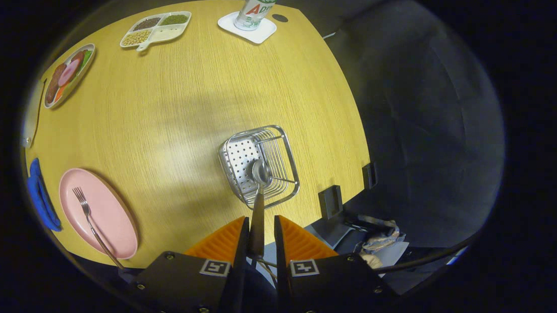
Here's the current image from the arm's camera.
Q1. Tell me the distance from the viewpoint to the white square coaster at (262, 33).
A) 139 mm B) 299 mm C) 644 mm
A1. B) 299 mm

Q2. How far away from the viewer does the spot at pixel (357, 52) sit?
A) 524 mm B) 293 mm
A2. A) 524 mm

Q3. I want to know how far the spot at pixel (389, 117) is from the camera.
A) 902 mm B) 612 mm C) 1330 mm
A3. B) 612 mm

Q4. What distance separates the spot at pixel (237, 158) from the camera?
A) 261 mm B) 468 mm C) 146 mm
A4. A) 261 mm

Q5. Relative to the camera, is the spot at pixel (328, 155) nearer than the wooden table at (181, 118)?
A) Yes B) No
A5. B) No

